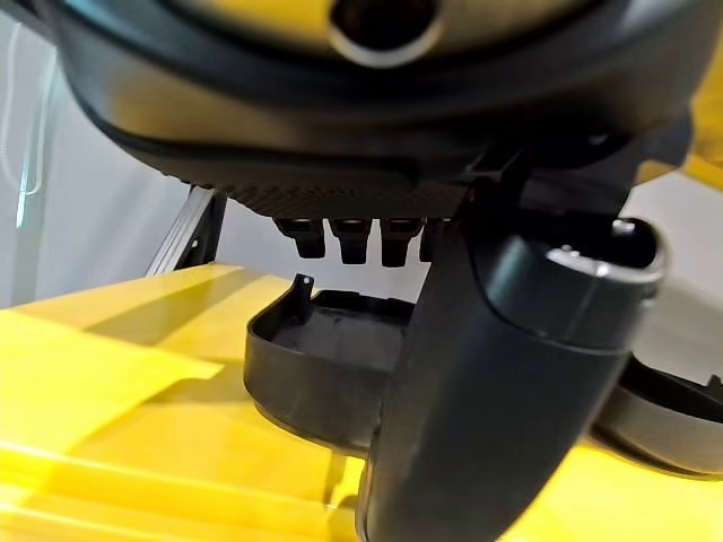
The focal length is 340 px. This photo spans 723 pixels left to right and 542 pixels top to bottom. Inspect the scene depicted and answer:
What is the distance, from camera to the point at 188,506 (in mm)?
112

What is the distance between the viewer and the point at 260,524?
113 millimetres

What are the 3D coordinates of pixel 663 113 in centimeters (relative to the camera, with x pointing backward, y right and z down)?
(-5.1, 4.3, -2.6)

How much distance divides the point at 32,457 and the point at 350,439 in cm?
10.6

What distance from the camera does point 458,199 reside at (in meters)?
0.075

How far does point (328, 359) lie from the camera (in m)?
0.153

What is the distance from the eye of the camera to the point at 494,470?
6.1 centimetres

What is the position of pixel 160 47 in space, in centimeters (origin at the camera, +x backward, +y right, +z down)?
(-4.3, -2.7, -3.0)

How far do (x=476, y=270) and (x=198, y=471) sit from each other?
121 millimetres

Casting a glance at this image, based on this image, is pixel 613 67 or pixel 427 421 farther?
pixel 427 421

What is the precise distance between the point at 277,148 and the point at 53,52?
1124mm

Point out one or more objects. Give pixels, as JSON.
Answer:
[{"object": "pale grey wall", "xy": [101, 147]}]

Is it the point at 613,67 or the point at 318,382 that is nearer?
the point at 613,67

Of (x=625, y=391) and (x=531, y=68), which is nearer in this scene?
(x=531, y=68)

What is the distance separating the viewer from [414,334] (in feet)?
0.233

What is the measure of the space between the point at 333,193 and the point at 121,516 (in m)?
0.116

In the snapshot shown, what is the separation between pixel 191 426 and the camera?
0.140m

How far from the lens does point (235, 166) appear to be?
0.061 m
